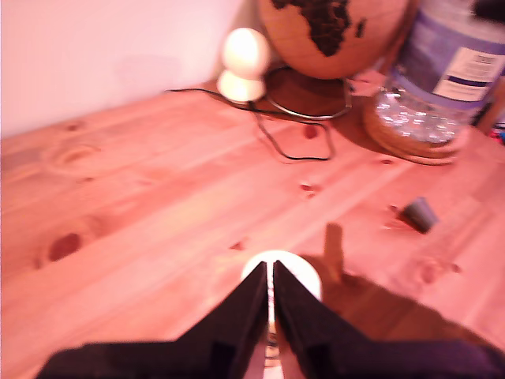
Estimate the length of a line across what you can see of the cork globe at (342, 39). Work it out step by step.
Real size ≈ 18.0 cm
Edges: (271, 39), (391, 39)
Size in pixels = 391 - 271 = 120 px
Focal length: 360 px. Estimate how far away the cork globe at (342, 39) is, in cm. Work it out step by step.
Depth = focal length × real size / size in pixels = 360 × 18.0 / 120 = 54.0 cm
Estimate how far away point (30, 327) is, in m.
0.327
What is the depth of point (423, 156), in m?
0.594
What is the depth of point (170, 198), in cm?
45.6
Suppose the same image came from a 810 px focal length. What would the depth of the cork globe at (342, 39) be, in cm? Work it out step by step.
Depth = focal length × real size / size in pixels = 810 × 18.0 / 120 = 121.5 cm
